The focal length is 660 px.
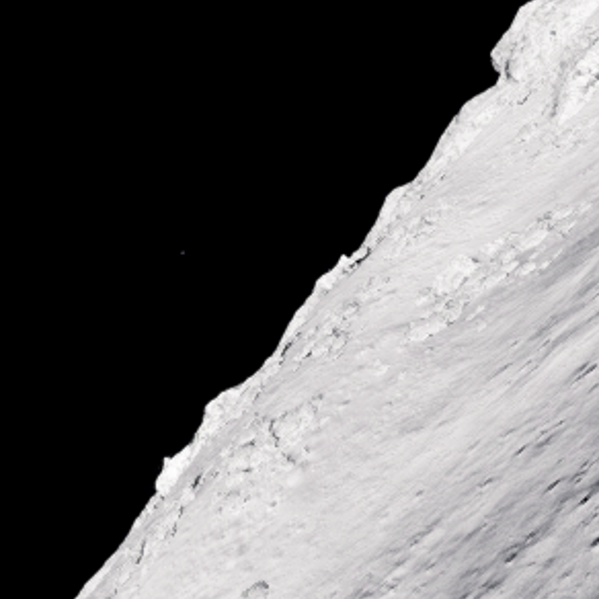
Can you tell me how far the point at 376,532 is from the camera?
22709mm

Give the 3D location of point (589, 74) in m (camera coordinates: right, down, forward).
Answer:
(20.18, -15.98, 47.28)

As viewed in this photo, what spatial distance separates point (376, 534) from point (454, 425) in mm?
4674

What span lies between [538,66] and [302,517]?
50.7 metres

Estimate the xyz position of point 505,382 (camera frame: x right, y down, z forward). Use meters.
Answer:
(6.94, 2.73, 23.69)

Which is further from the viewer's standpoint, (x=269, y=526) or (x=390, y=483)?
(x=269, y=526)

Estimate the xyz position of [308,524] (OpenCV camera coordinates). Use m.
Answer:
(0.23, 8.80, 27.10)

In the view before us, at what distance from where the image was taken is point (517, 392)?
72.1 ft

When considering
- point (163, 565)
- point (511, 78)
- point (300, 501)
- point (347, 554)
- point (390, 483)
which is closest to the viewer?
point (347, 554)

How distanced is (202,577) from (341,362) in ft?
44.2

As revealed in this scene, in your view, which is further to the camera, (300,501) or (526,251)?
(526,251)

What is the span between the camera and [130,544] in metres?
48.6

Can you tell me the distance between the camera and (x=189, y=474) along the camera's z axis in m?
47.1

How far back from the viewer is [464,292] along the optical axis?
110 ft

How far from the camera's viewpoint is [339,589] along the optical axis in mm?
21609

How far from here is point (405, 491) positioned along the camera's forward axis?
76.7 ft

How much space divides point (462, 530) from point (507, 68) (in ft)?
203

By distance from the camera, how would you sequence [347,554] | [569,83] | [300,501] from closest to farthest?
[347,554] → [300,501] → [569,83]

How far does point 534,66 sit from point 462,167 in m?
14.9

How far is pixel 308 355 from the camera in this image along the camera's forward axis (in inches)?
1732

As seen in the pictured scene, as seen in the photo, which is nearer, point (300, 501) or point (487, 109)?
point (300, 501)

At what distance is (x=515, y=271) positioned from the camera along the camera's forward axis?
31.9 m

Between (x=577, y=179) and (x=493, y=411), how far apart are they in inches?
772
